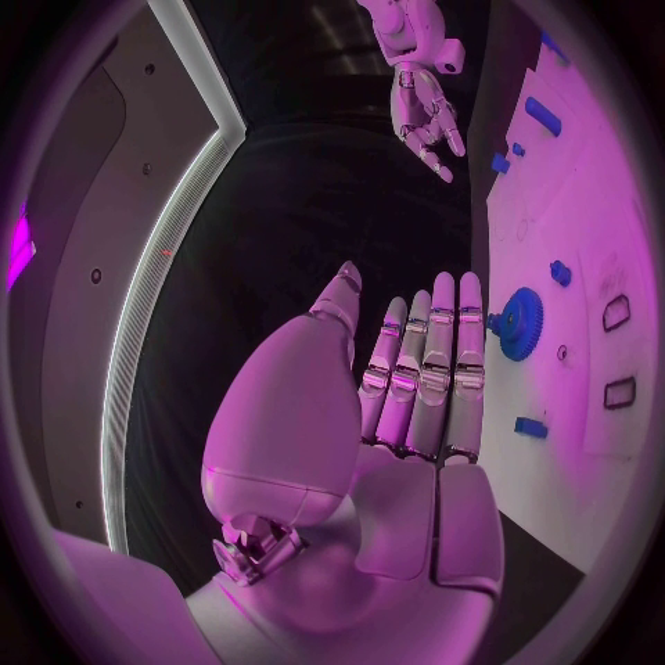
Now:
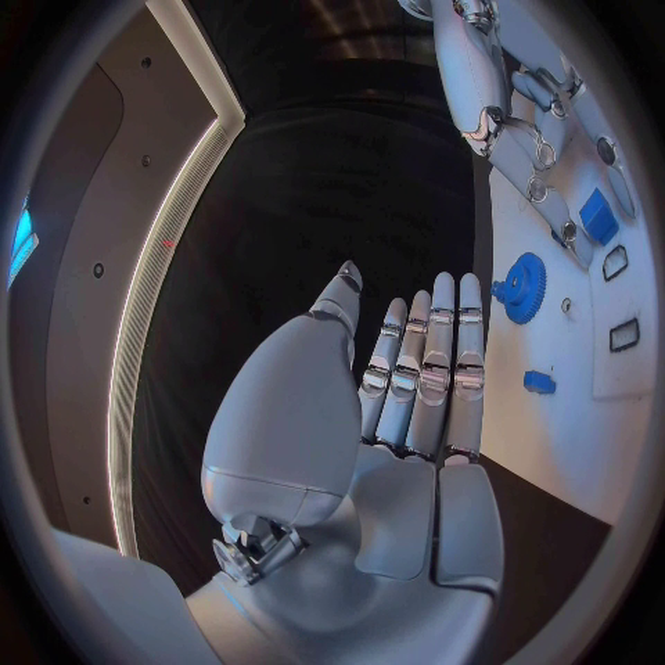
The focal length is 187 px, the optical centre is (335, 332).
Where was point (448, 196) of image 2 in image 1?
[445, 214]
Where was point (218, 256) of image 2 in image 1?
[215, 268]
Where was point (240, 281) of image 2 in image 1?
[236, 295]
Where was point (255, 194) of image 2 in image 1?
[254, 207]
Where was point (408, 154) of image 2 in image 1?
[406, 171]
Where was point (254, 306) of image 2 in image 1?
[249, 321]
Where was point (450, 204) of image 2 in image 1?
[448, 223]
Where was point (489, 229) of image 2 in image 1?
[485, 254]
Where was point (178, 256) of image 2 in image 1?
[176, 264]
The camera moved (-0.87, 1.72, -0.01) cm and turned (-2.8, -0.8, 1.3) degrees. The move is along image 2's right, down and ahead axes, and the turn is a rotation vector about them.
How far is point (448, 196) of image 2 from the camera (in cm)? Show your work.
In image 1: (445, 214)
Lens distortion: too large to triangulate
Depth: about 54.6 cm
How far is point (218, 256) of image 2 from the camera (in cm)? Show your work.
In image 1: (215, 268)
Lens distortion: too large to triangulate
Depth: about 72.6 cm
